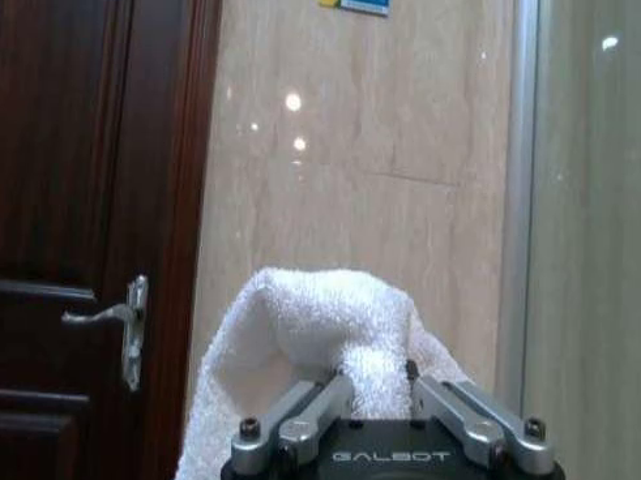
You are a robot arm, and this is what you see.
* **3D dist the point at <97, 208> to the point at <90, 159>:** 0.067 m
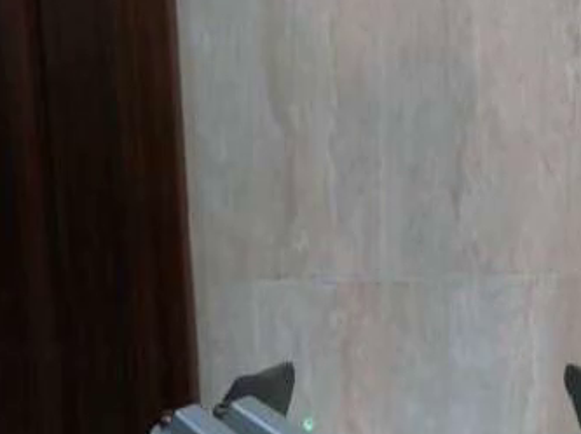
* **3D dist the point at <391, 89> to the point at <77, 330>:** 0.435 m
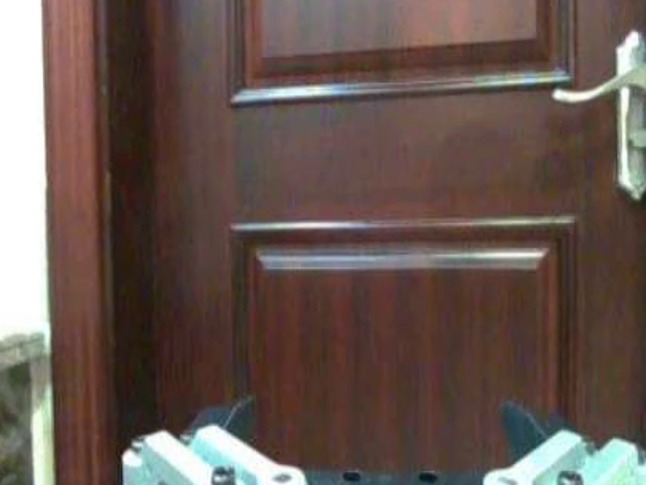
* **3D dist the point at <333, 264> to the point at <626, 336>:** 0.371 m
